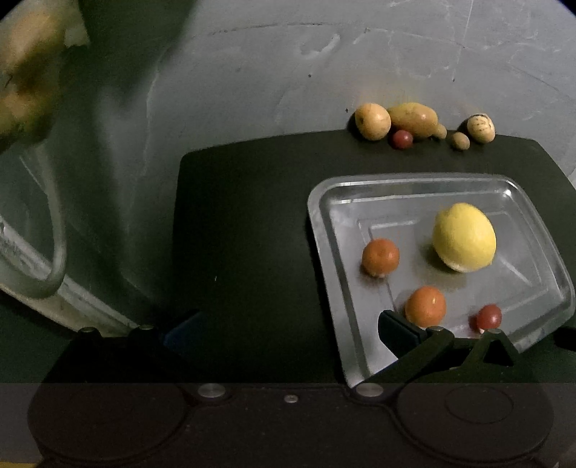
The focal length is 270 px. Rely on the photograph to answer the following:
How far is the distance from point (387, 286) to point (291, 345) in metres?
0.089

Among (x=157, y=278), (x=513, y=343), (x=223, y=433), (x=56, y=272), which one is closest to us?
(x=223, y=433)

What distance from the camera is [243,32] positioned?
195 millimetres

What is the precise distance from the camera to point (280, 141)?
0.305m

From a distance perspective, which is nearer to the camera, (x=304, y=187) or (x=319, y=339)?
(x=319, y=339)

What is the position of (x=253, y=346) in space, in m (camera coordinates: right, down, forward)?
(-0.024, 0.064, 0.187)

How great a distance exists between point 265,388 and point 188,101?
11.21 inches

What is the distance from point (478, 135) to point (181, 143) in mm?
410

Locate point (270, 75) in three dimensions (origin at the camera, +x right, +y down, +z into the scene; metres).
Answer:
(-0.018, -0.186, 0.243)

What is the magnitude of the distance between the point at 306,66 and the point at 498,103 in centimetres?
33.2

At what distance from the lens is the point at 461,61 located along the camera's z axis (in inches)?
9.42

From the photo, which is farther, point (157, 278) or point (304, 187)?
point (157, 278)

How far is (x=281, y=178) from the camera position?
27.1 cm

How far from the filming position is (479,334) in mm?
186

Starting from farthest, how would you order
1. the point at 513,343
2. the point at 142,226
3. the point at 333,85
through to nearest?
the point at 142,226 → the point at 333,85 → the point at 513,343

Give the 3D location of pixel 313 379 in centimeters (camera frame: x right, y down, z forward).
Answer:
(1.7, 8.4, 17.5)

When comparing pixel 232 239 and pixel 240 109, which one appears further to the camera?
pixel 240 109

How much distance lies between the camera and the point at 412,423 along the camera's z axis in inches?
1.85

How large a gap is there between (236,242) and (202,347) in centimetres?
9.1

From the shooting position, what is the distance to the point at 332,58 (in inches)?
9.29

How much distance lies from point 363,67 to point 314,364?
300 millimetres

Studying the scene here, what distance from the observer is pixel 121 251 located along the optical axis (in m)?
0.421

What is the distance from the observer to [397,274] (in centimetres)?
21.6
